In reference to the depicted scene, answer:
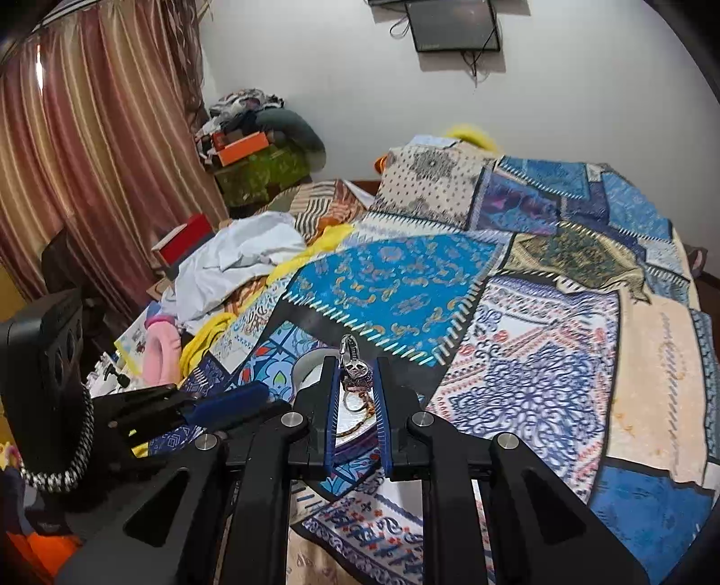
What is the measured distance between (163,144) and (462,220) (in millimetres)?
1762

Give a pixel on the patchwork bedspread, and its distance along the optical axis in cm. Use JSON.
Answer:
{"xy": [540, 315], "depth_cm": 23.8}

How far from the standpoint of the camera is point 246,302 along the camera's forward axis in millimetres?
639

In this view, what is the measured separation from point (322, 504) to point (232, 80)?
225.7cm

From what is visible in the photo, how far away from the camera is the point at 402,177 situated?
0.57 m

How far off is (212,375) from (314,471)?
1.139 ft

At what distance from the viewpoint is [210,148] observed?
1.36 meters

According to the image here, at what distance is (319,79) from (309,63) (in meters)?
0.12

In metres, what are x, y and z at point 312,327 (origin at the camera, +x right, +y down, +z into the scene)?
(-0.041, 0.032, 0.302)

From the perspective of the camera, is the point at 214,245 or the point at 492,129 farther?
the point at 492,129

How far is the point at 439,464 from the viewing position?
58 mm

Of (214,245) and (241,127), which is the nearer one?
(214,245)

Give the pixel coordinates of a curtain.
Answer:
(90,135)

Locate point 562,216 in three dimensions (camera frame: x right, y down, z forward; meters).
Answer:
(0.442, -0.171, 0.439)

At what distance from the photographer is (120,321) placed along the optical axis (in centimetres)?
123.8

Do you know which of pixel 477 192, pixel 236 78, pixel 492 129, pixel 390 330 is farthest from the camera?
pixel 236 78

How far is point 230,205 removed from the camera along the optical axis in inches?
64.02

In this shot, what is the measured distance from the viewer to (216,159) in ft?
4.40

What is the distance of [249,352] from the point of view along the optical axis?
339 mm
